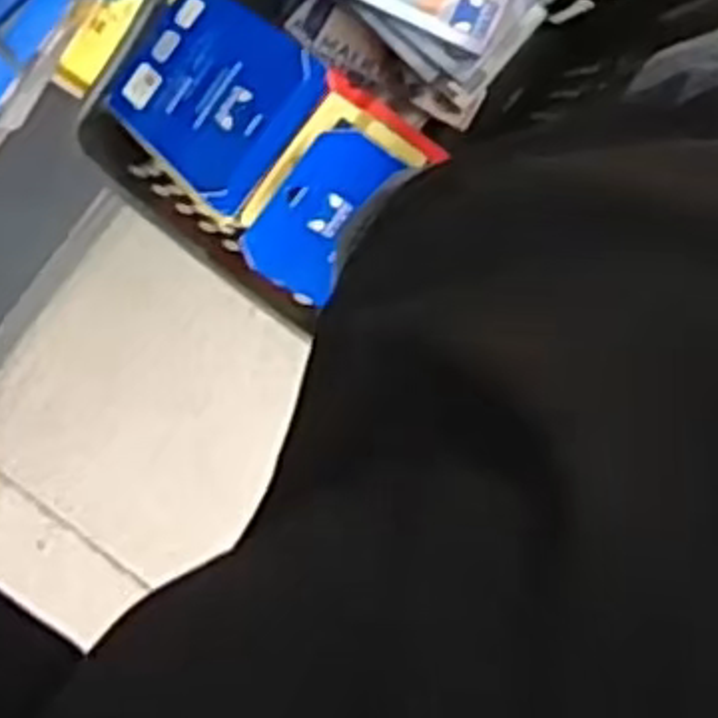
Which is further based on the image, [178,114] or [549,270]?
[178,114]

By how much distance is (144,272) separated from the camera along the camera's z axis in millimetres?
1484

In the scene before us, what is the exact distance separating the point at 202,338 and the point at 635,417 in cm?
123.1

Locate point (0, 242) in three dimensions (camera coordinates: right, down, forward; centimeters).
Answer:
(-40.7, -13.3, 131.1)

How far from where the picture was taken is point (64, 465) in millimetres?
1558

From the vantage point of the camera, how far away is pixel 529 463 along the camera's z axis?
0.316m

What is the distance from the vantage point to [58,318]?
59.05 inches

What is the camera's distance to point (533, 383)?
34.1 centimetres

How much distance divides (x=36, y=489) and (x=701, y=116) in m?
1.177

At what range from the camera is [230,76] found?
0.882 m

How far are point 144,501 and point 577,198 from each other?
122.7 centimetres

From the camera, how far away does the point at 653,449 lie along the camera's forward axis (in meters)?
0.302

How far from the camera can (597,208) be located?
40.4 centimetres

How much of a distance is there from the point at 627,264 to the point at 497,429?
0.076m

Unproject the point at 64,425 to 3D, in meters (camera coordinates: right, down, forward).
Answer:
(-0.386, 0.085, 1.546)

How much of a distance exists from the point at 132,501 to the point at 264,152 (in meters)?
0.813

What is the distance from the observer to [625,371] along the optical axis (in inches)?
12.90

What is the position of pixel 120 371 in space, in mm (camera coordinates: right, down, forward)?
(-311, 15, 1529)

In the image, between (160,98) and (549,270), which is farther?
(160,98)
